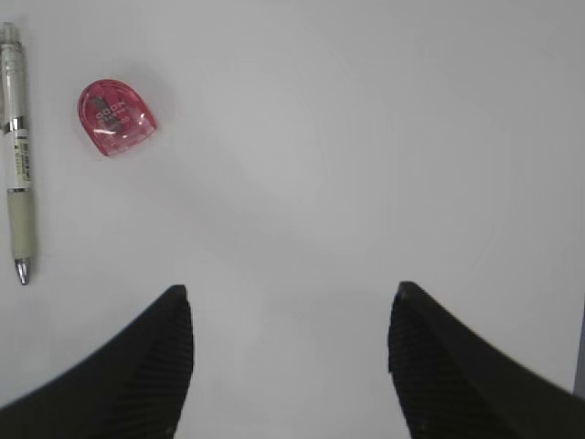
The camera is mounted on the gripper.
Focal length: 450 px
The real width of the red pencil sharpener located at (115, 119) is roughly 0.037 m.
The image puts the red pencil sharpener located at (115, 119) at a depth of 0.265 m.
